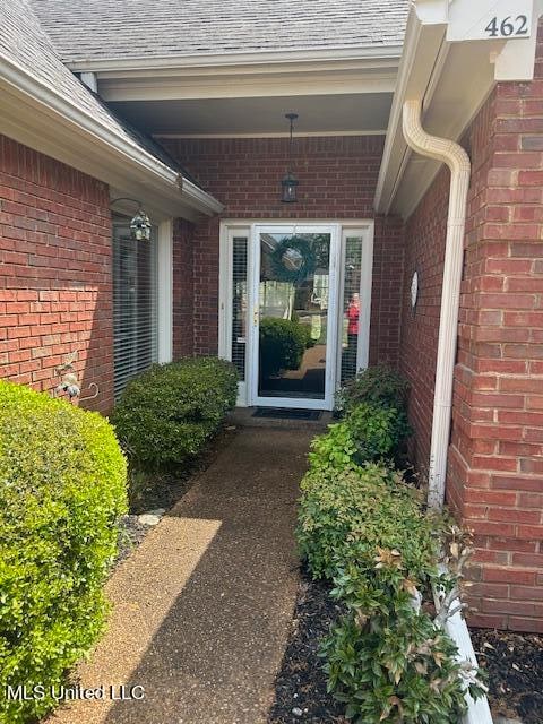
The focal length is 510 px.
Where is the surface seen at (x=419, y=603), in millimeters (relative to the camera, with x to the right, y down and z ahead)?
(571, 935, 1961)

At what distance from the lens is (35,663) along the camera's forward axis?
67.7 inches

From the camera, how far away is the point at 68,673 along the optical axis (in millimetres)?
2139

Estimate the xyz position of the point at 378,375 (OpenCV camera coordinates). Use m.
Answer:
(1.08, 0.13, 5.13)

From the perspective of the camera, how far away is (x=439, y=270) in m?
3.51

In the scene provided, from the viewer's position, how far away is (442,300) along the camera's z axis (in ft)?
9.30

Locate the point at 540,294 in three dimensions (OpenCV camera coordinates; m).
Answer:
(1.19, -0.30, 2.25)

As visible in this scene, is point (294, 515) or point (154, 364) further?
point (154, 364)

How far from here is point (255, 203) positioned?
6.55 metres

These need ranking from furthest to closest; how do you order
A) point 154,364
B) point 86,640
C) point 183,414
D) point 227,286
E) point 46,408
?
point 227,286 > point 154,364 > point 183,414 > point 46,408 > point 86,640

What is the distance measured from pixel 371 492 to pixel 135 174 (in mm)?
3459

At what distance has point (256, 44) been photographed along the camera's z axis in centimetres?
486

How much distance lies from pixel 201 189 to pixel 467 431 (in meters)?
4.99

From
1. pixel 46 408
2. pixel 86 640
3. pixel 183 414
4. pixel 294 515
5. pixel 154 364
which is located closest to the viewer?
pixel 86 640

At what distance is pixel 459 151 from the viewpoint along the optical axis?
8.70ft

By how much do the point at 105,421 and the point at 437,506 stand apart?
1.91m

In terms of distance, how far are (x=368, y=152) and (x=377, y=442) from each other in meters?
3.94

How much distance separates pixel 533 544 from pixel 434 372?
1.33 m

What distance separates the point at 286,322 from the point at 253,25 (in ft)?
11.0

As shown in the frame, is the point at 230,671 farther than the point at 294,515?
No

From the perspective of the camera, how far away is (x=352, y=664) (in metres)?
1.83

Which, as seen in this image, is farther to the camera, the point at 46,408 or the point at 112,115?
the point at 112,115

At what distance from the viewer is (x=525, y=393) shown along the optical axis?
2.31 metres
